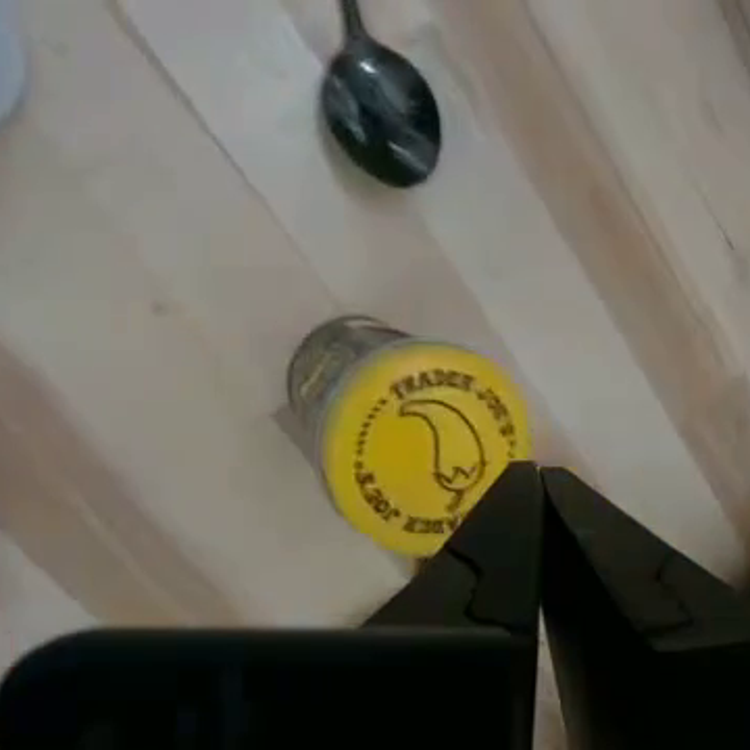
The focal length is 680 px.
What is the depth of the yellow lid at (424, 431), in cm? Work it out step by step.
Physical size ≈ 4.6 cm
Opposite edges: (345, 513), (492, 362)
Apparent size = √((492 - 345)² + (513 - 362)²) = 211 px
Depth = focal length × physical size / apparent size = 680 × 4.6 / 211 = 14.8 cm
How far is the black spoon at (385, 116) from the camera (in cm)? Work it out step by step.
Physical size ≈ 5.0 cm
Opposite edges: (333, 57), (432, 169)
Apparent size = √((432 - 333)² + (169 - 57)²) = 149 px
Depth = focal length × physical size / apparent size = 680 × 5.0 / 149 = 22.8 cm
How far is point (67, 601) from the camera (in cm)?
22.9
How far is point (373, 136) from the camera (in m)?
0.220
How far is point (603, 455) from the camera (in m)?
0.292
